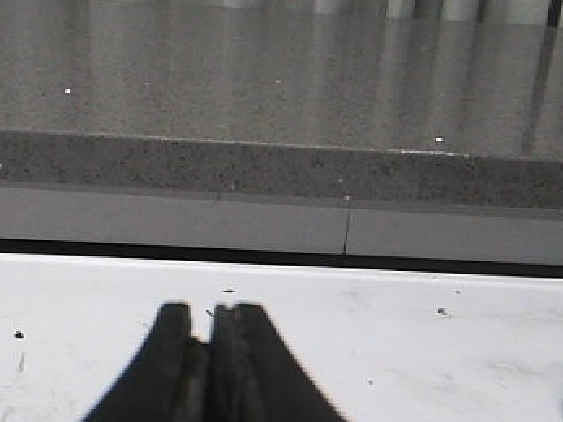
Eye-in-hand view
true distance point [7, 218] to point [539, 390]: 37.8 cm.
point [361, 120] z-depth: 64.3 cm.
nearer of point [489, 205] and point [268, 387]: Point [268, 387].
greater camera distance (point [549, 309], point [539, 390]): Point [549, 309].
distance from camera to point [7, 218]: 57.8 cm.
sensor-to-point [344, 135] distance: 60.2 cm.
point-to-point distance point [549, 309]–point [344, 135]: 18.8 cm.
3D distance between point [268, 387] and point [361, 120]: 56.0 cm.
